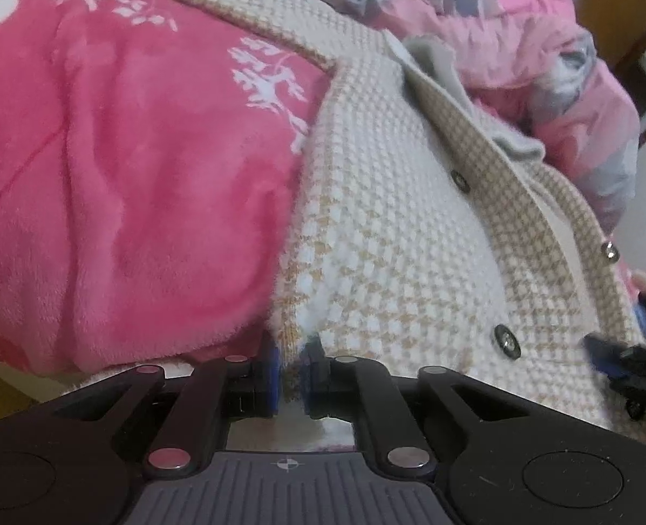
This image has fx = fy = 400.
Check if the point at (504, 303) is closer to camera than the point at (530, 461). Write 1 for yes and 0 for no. 0
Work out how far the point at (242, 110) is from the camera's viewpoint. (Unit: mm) 227
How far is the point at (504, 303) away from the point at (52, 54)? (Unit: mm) 328
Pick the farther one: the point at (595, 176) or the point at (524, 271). point at (595, 176)
